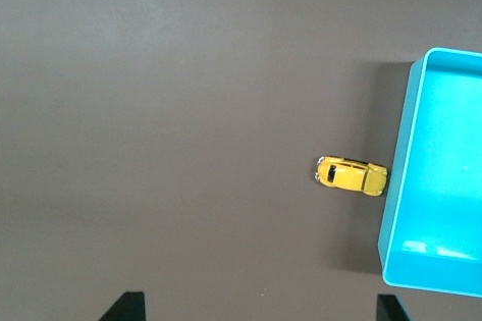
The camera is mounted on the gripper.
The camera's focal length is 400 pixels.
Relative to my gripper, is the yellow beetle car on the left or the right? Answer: right
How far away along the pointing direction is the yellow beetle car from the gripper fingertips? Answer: about 425 mm
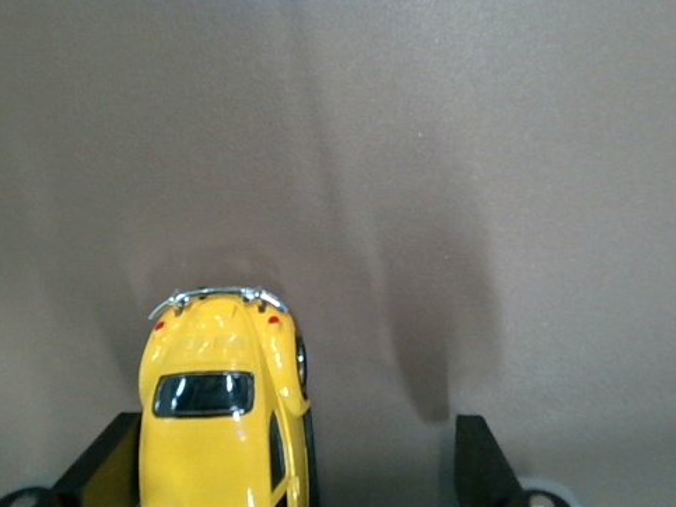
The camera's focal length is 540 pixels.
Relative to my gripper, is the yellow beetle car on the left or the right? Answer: left
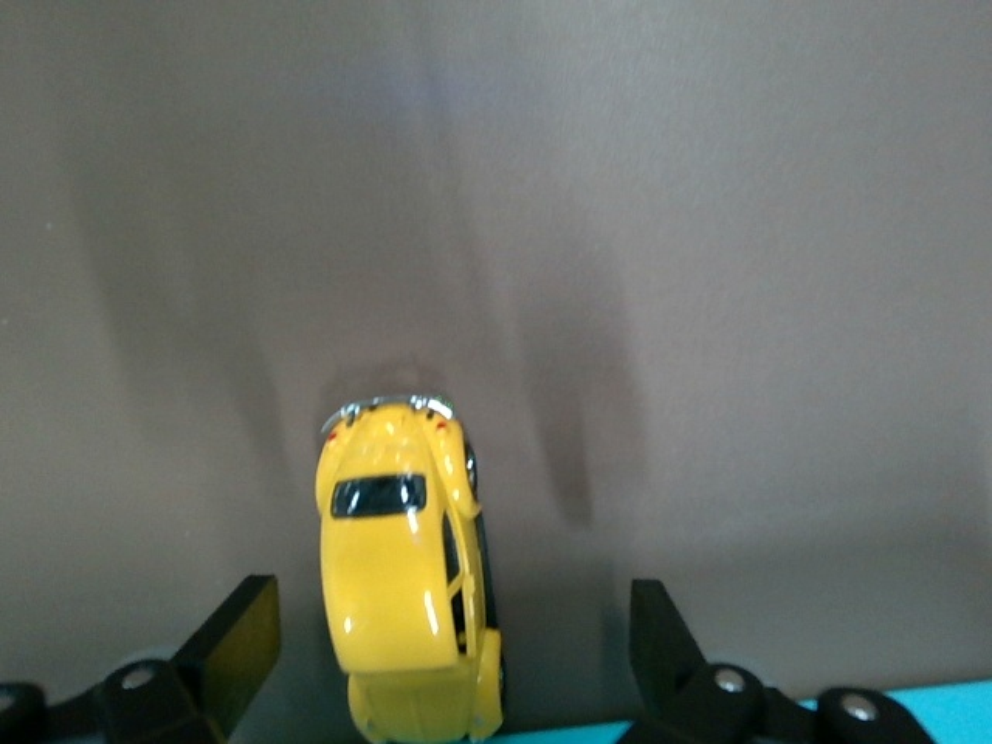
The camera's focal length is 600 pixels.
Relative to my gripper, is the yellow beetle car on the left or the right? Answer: left
